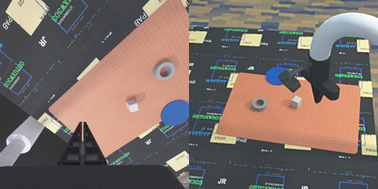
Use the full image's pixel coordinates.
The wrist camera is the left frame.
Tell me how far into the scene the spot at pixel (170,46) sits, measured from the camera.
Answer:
Depth: 30.4 cm.
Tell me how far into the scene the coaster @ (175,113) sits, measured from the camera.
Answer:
Depth: 37.0 cm.
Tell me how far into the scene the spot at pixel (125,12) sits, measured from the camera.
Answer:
Depth: 27.1 cm.
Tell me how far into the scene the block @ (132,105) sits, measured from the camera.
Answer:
Depth: 31.7 cm.
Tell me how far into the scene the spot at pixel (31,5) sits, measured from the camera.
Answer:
Depth: 24.7 cm.
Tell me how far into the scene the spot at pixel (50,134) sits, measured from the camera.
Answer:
Depth: 65.7 cm.
